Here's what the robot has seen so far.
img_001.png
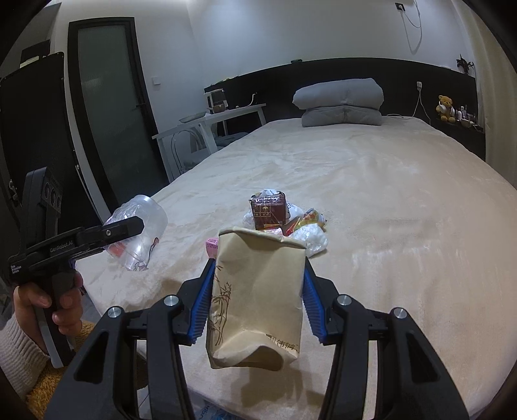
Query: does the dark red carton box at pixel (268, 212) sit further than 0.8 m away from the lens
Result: no
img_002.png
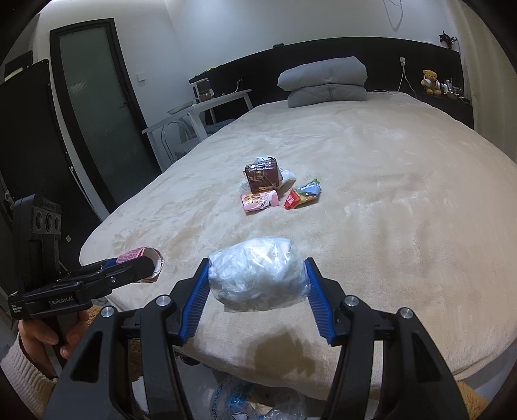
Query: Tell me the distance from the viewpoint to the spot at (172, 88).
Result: around 1.658 m
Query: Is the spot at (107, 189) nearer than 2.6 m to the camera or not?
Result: yes
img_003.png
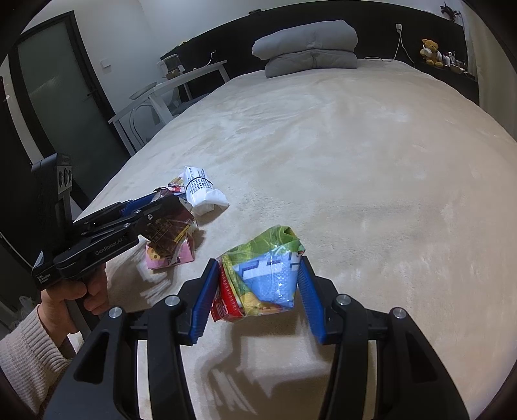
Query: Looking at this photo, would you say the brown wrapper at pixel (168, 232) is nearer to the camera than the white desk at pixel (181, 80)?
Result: yes
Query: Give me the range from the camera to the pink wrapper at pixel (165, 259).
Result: around 0.211 m
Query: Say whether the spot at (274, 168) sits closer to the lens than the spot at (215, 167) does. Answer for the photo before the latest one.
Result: yes
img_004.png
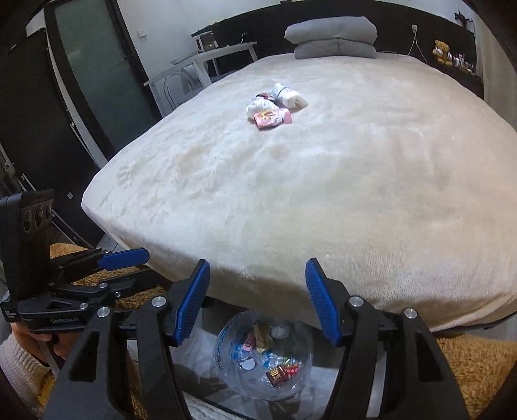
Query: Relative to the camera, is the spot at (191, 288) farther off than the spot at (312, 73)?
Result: no
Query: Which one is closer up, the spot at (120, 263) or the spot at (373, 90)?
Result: the spot at (120, 263)
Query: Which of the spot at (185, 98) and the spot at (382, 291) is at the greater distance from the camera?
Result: the spot at (185, 98)
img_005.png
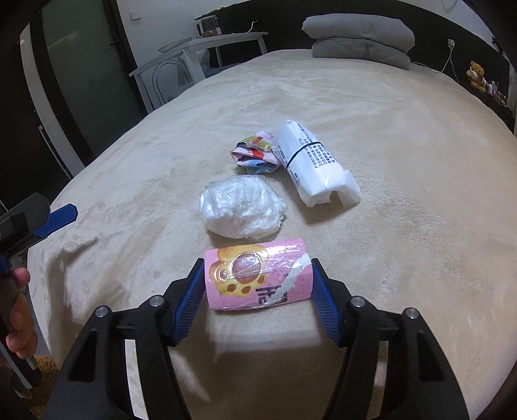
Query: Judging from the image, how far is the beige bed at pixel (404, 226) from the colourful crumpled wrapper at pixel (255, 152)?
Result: around 0.144 m
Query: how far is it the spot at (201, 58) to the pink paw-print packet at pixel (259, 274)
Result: around 2.084 m
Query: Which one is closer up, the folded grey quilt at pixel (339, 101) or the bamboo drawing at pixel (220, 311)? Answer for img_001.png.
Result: the bamboo drawing
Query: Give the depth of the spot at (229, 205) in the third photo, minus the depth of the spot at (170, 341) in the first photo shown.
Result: 0.203 m
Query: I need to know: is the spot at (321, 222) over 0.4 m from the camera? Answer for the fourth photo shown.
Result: no
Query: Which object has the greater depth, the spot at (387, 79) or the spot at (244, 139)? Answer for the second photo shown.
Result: the spot at (387, 79)
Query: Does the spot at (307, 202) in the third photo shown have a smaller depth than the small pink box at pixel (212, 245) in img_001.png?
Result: yes
